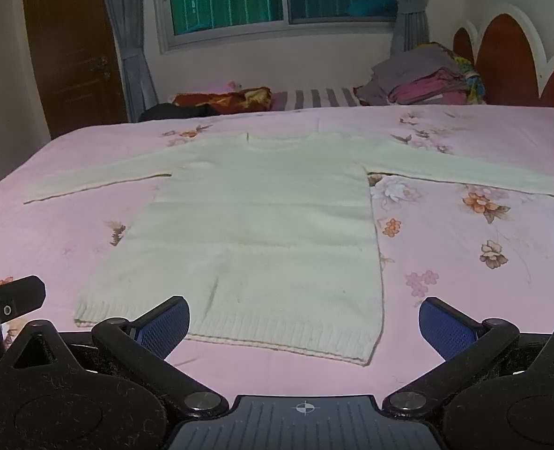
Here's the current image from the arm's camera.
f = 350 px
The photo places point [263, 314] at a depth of 0.35 meters.
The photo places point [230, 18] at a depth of 2.00 meters.
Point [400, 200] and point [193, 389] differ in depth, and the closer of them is point [193, 389].
